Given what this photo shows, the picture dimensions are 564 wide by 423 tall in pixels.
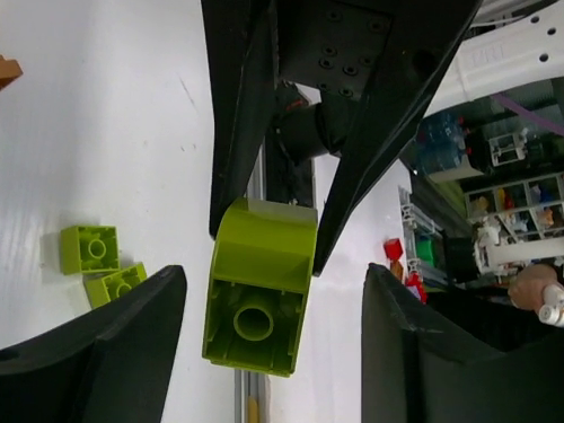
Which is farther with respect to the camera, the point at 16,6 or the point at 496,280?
the point at 496,280

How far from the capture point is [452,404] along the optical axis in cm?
6.2

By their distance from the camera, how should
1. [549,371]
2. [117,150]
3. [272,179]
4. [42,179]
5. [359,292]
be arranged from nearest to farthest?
[549,371] → [42,179] → [117,150] → [272,179] → [359,292]

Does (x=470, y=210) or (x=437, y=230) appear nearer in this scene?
(x=437, y=230)

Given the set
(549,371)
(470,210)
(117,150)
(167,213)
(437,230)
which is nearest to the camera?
(549,371)

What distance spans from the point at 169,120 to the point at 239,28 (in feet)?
0.973

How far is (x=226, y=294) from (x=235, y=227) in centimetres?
2.3

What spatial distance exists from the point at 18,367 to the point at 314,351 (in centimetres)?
50.4

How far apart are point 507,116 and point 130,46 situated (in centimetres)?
454.8

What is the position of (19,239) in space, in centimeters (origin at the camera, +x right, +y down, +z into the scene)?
(-16.6, 1.8, 27.5)

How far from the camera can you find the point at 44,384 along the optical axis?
64mm

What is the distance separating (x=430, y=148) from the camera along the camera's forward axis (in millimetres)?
4198

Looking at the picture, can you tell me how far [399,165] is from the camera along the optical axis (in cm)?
100.1

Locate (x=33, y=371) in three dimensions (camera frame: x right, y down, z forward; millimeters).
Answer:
(-36, 23, 61)

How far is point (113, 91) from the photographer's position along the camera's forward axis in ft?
1.196

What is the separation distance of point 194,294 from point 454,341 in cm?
33.5

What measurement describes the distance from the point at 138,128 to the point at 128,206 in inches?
2.88

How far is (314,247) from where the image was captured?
143 millimetres

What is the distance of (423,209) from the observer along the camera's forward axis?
105.8cm

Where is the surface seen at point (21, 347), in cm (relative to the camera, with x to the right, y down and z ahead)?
(-4.8, 2.5, 7.9)

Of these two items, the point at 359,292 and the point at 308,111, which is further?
the point at 359,292

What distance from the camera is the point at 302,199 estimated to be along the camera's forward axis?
56.9cm

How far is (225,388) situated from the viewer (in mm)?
401
